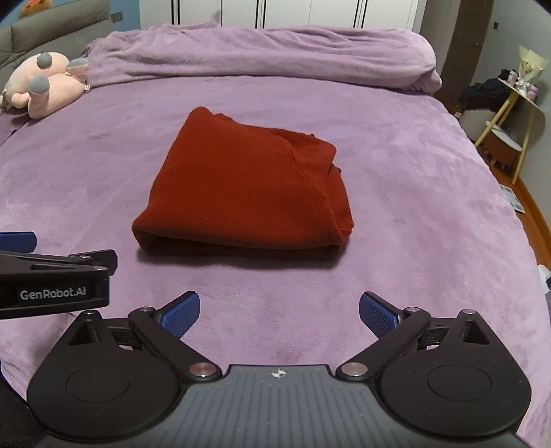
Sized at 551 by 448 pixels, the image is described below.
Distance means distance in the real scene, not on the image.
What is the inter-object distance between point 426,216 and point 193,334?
1.072ft

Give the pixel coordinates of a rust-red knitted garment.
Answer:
(248, 192)

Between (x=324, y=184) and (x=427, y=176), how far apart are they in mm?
241

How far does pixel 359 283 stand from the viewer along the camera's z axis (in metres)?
0.250

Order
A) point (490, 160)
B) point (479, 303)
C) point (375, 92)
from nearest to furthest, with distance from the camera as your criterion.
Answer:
point (479, 303)
point (375, 92)
point (490, 160)

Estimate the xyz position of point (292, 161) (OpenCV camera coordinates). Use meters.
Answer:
(0.017, -0.088, 0.304)

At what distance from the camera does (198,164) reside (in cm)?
27.5

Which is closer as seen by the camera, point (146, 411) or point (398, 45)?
point (146, 411)

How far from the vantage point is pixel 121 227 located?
11.11 inches

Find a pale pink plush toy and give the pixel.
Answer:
(41,82)

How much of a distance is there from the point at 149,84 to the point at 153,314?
2.799ft

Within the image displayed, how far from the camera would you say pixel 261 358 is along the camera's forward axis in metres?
0.197

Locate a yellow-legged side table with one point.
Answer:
(526, 140)

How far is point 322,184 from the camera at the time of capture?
0.914 ft

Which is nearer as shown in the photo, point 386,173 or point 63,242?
point 63,242

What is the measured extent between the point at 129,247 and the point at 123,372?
0.833ft

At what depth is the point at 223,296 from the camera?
23.4 cm

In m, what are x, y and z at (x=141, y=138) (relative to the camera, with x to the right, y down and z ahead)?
(-0.269, -0.187, 0.428)

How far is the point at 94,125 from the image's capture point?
1.555 ft

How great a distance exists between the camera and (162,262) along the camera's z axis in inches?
9.93
